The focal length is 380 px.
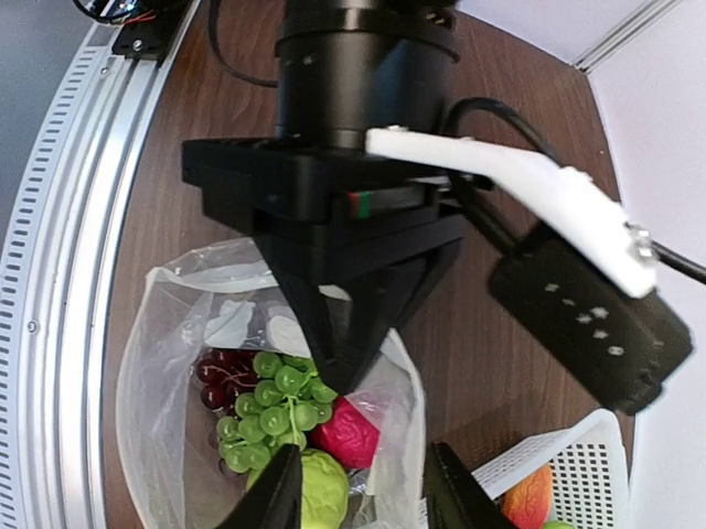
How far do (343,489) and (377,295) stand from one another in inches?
6.97

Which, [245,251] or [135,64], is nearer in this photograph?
[245,251]

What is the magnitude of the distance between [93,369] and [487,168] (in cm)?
33.4

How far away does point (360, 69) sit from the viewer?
90mm

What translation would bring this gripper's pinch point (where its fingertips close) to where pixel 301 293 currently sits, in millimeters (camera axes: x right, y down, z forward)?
(-23, -43, 50)

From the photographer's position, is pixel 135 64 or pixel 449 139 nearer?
pixel 449 139

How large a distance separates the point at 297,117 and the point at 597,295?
8.8 cm

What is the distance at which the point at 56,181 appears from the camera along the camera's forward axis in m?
0.28

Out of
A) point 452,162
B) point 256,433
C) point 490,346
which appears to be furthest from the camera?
point 490,346

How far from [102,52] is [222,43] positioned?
0.15 meters

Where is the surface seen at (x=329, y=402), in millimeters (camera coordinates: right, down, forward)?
(-19, 93, 236)

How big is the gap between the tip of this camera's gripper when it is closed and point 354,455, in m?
0.17

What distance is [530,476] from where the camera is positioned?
315 millimetres

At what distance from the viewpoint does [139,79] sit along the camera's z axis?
324mm

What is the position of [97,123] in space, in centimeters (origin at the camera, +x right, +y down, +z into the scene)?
(-26.6, -14.1, 29.9)

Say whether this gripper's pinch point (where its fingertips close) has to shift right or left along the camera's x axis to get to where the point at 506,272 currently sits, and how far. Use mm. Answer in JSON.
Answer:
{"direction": "right", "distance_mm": 31}

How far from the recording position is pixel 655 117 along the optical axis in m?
0.49

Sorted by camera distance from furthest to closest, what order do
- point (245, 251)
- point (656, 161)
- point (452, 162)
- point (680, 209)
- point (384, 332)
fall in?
point (656, 161) → point (680, 209) → point (245, 251) → point (384, 332) → point (452, 162)

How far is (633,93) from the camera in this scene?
532 millimetres

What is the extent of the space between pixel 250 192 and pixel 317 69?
1.58 inches

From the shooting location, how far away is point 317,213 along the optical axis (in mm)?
74

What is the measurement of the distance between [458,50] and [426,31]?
17mm

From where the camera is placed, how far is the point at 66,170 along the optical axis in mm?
280

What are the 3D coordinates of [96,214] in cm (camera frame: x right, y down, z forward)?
(-24.1, -4.4, 28.5)

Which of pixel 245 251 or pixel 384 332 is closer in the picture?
pixel 384 332

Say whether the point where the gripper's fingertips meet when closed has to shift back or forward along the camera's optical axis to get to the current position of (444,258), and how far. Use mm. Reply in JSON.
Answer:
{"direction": "forward", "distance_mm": 31}

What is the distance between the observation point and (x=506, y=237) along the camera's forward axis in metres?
0.09
